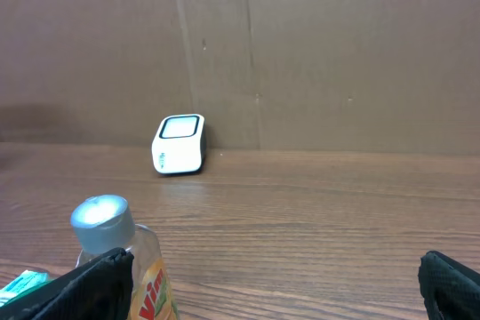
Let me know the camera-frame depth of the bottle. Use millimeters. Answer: 166 mm.
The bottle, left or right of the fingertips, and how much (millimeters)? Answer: Left by 103 mm.
